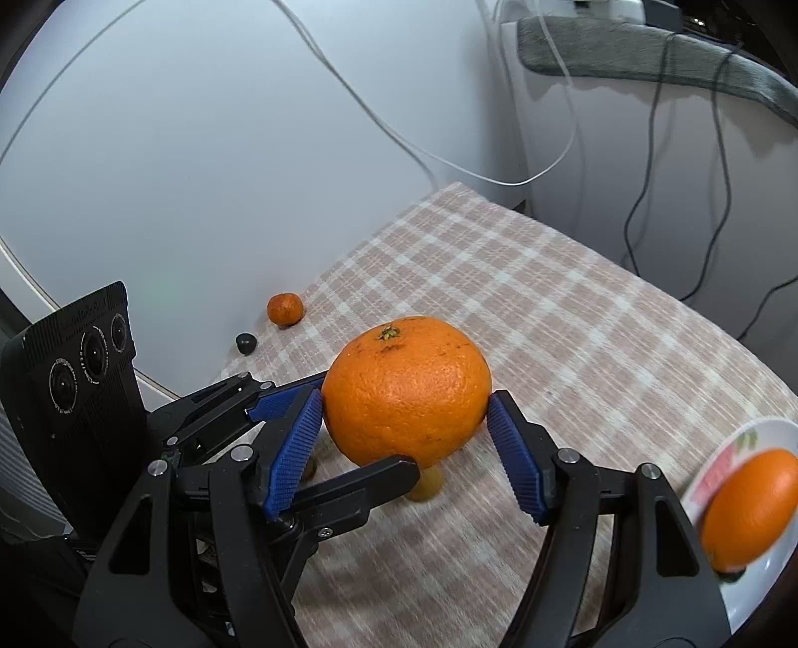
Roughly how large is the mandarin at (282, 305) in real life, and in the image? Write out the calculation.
Real size ≈ 3.7 cm
Edges: (278, 293), (291, 326)
Apparent size = √((291 − 278)² + (326 − 293)²) = 35 px
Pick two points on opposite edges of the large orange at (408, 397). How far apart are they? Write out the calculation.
Real size ≈ 6.1 cm
Edges: (340, 352), (470, 439)
Apparent size = √((470 − 340)² + (439 − 352)²) = 156 px
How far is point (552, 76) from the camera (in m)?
0.267
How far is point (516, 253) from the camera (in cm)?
26.2
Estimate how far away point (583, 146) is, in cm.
32.1
